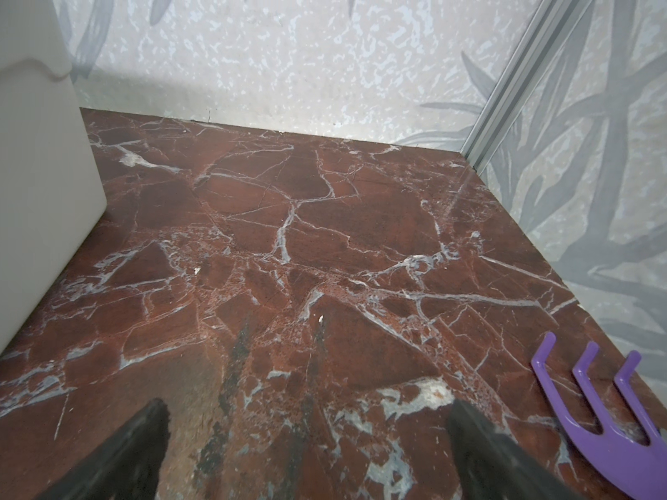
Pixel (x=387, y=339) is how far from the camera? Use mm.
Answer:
210
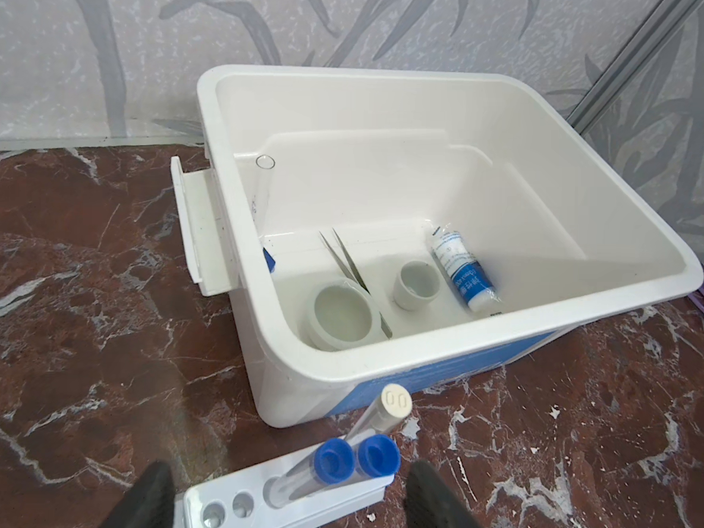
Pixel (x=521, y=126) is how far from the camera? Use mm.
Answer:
422
